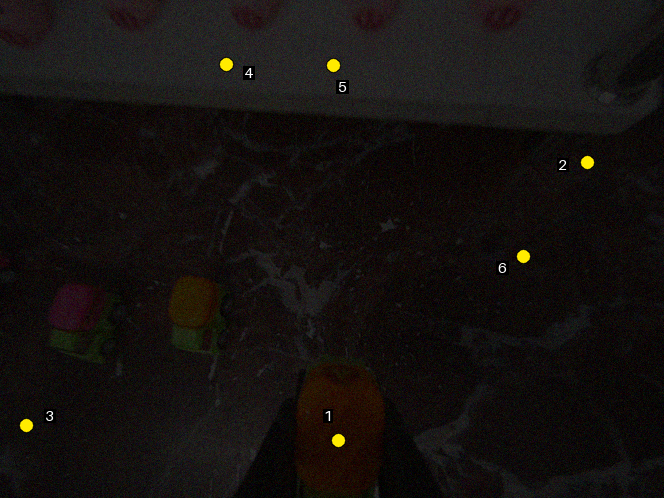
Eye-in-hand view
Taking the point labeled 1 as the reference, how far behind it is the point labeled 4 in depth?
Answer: roughly 0.107 meters
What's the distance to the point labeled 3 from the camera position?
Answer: roughly 0.210 meters
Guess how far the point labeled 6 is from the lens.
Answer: roughly 0.196 meters
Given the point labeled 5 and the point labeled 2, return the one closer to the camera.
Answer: the point labeled 5
